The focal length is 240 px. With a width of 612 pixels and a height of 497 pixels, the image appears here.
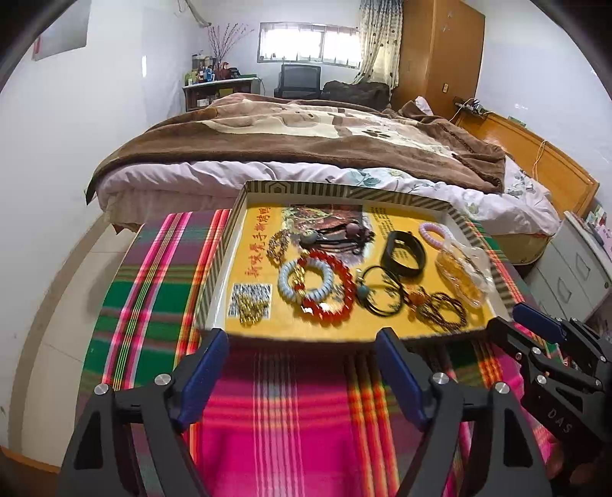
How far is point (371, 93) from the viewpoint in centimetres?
179.7

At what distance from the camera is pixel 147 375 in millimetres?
151

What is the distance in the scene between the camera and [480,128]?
4.067ft

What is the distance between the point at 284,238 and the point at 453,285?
210 millimetres

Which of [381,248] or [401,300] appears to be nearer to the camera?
[401,300]

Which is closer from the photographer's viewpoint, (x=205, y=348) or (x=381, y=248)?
(x=205, y=348)

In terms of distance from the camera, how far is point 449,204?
1.059 ft

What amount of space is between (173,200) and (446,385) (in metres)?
0.646

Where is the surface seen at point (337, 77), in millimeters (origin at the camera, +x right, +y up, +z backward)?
(370, 2087, -1930)

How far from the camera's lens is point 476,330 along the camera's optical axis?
16.4cm

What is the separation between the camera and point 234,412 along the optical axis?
0.144 metres

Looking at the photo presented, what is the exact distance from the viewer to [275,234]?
0.274 m

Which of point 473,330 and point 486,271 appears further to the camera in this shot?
point 486,271

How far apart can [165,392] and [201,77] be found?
8.910ft

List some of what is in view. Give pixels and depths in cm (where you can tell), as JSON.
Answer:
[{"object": "gold chain", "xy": [251, 308]}, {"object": "dark beaded string", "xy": [444, 314]}, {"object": "black wristband", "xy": [404, 252], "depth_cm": 27.1}, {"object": "pale blue coil band", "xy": [285, 285]}, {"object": "red bead bracelet", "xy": [344, 279]}, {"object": "lilac coil band", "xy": [433, 228]}]

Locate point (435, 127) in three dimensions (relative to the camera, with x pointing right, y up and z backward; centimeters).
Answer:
(91.2, 96.4, -121.6)

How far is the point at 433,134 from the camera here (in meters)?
1.220

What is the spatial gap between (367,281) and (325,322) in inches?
2.62
